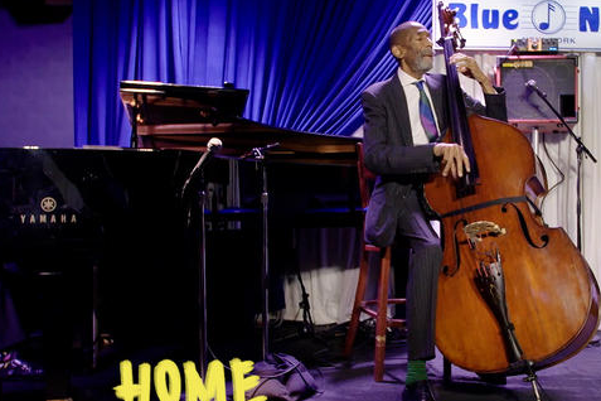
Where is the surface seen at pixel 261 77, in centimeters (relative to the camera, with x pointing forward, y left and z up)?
(401, 28, 87)

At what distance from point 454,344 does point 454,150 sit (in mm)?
702

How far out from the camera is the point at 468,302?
2031mm

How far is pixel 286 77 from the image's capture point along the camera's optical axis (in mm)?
4026

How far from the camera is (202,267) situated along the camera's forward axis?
7.40 ft

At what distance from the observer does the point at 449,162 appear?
2.07 meters

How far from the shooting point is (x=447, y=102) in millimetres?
2407

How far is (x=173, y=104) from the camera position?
9.58 ft

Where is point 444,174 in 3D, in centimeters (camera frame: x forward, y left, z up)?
(211, -53, 10)

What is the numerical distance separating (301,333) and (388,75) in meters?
1.88

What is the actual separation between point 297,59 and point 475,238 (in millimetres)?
2373

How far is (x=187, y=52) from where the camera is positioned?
4036mm

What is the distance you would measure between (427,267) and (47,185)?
1.45m

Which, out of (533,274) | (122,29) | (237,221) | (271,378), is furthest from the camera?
(122,29)

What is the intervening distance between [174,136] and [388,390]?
65.1 inches

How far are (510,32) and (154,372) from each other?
313 cm

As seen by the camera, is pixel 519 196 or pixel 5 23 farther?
pixel 5 23

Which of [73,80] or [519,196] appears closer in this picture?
[519,196]

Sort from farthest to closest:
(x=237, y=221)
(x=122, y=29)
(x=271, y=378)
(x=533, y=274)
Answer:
(x=122, y=29) > (x=237, y=221) > (x=271, y=378) > (x=533, y=274)

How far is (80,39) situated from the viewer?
4.04 m

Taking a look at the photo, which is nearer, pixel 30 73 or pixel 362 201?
pixel 362 201

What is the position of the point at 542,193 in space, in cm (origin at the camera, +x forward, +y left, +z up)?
(215, -91, 3)

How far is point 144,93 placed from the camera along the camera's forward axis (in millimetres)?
2802
